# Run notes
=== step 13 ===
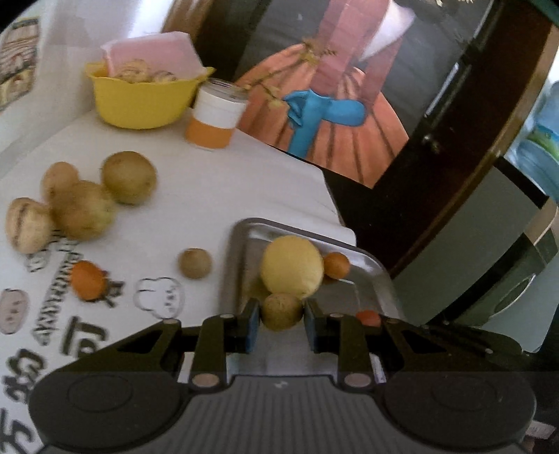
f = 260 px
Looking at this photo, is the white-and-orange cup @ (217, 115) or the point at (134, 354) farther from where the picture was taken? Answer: The white-and-orange cup @ (217, 115)
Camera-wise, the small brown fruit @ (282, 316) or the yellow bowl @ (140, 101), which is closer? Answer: The small brown fruit
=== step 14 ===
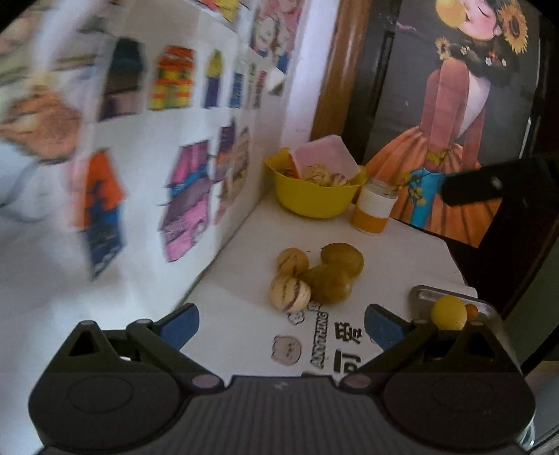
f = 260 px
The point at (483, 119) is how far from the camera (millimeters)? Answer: 604 millimeters
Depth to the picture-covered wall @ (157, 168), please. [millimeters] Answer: 165 millimeters
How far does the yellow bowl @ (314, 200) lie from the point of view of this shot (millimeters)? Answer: 480 millimeters
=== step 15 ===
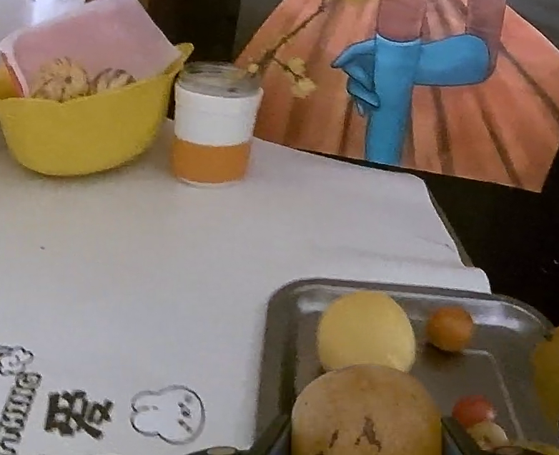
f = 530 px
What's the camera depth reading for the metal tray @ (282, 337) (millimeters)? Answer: 319 millimeters
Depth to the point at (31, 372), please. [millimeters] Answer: 274 millimeters
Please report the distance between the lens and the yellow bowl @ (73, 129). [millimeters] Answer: 431 millimeters
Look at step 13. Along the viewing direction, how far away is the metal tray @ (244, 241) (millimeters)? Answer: 267 millimeters
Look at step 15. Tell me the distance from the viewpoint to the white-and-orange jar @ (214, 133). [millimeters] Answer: 478 millimeters
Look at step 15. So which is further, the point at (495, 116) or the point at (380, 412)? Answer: The point at (495, 116)
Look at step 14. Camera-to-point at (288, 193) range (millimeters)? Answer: 496 millimeters
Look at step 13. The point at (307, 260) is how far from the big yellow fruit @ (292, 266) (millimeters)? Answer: 14 millimeters
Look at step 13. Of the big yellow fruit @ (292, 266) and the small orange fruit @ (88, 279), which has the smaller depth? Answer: The small orange fruit
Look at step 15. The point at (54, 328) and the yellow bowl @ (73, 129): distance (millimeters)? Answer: 193 millimeters
